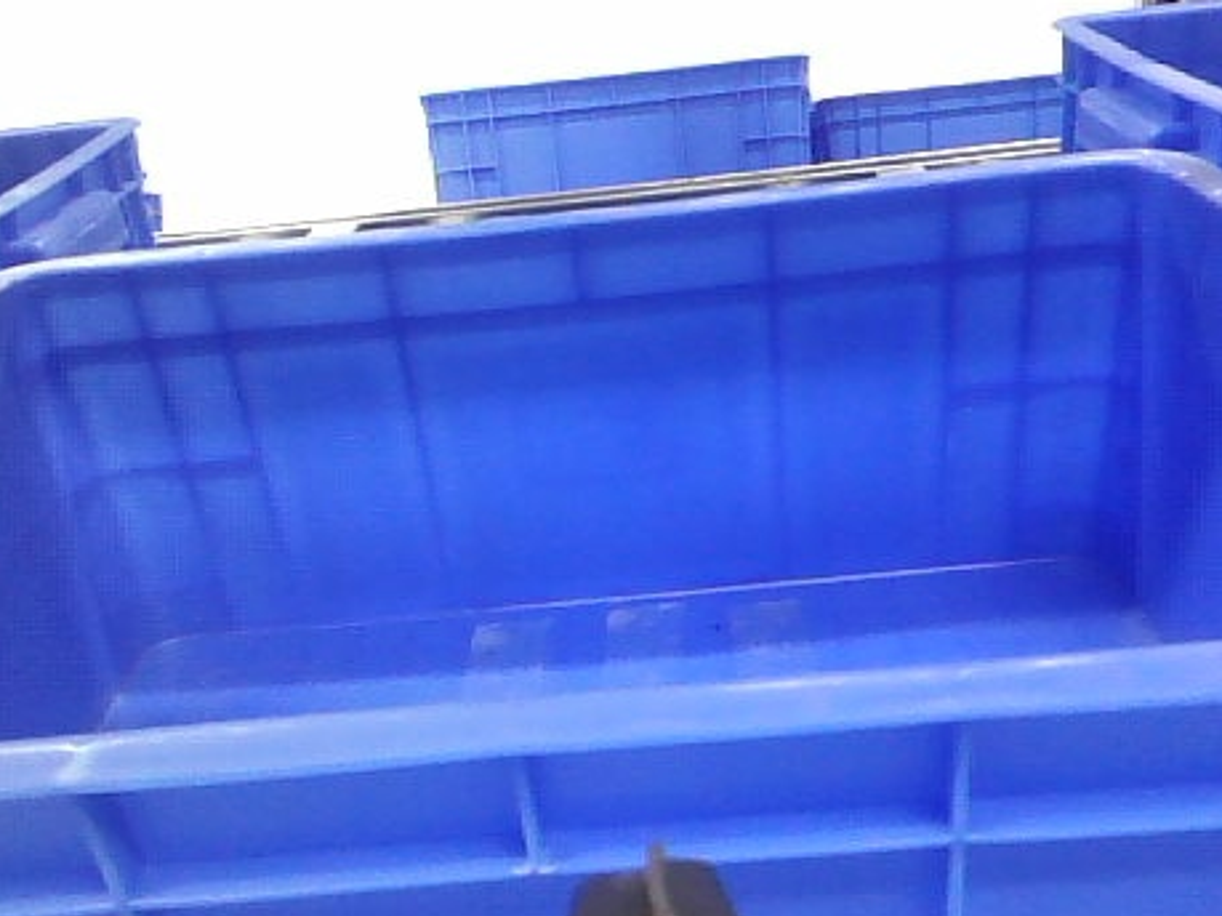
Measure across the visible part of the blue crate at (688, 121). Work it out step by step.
Real span ≈ 38.9 cm
Edge pixels: (431, 149), (807, 109)
Span in pixels = √((807 - 431)² + (149 - 109)²) = 378 px
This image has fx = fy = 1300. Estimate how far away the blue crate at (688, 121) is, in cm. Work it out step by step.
Distance from the camera = focal length × real span / span in pixels = 1300 × 38.9 / 378 = 133.8 cm
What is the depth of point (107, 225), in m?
0.68
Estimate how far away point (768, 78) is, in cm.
133.6
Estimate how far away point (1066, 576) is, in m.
0.51
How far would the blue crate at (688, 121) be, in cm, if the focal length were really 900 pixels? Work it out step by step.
Distance from the camera = focal length × real span / span in pixels = 900 × 38.9 / 378 = 92.6 cm
